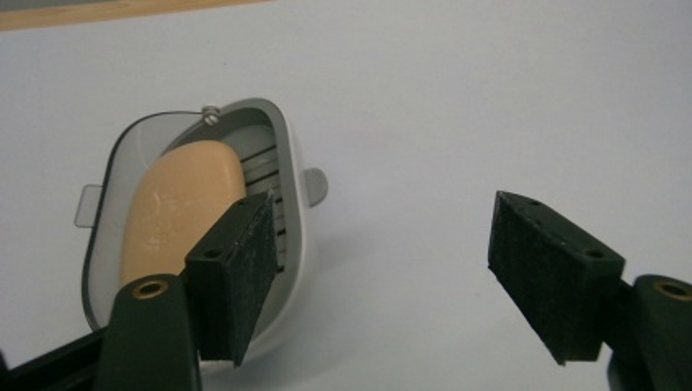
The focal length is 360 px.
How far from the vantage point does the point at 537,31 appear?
36.3 centimetres

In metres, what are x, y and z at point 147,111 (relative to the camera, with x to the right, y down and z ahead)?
(-0.141, -0.060, 0.251)

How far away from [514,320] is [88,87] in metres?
0.323

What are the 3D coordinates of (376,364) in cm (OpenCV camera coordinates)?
(1.4, 8.0, 16.8)

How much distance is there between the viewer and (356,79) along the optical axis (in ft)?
0.958

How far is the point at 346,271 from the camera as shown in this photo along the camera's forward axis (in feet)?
0.637

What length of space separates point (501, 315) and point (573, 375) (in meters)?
0.041

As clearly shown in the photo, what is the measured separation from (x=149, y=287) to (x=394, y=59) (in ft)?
0.963

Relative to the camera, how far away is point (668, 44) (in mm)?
369

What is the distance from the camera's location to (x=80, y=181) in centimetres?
21.2

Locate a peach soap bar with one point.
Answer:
(180, 209)

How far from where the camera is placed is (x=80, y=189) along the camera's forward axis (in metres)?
0.209

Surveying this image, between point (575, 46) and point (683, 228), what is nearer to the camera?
point (683, 228)

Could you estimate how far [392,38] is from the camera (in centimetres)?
33.2

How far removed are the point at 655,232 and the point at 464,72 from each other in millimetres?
183

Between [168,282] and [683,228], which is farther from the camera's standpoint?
[683,228]

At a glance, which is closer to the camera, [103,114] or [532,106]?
[103,114]

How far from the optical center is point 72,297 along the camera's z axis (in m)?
0.174

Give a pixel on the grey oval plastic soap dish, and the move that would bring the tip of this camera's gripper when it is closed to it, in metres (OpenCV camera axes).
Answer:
[296, 175], offset (-0.033, -0.017, 0.052)
